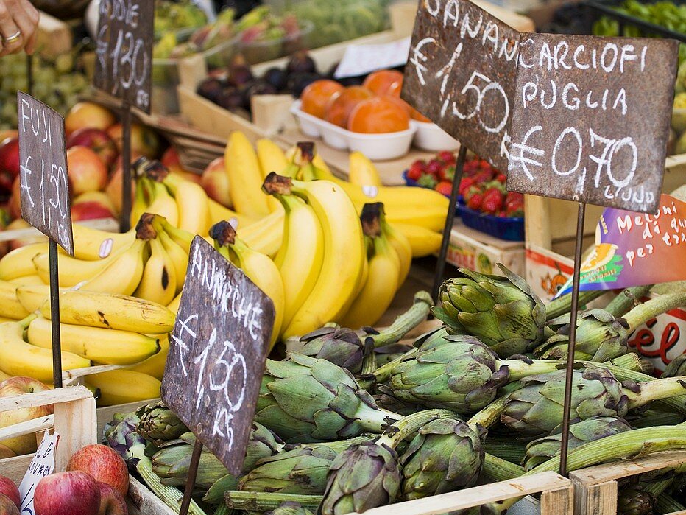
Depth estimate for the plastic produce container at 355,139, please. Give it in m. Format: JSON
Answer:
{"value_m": 2.24}
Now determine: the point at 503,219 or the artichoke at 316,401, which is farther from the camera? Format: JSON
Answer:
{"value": "point at 503,219"}
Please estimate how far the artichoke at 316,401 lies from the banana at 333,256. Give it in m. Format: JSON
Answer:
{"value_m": 0.36}
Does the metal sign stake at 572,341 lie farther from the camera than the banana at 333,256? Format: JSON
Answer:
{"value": false}
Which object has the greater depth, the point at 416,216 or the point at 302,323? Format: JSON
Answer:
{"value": "point at 416,216"}
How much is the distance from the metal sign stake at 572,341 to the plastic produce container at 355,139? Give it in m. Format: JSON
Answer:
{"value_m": 1.04}
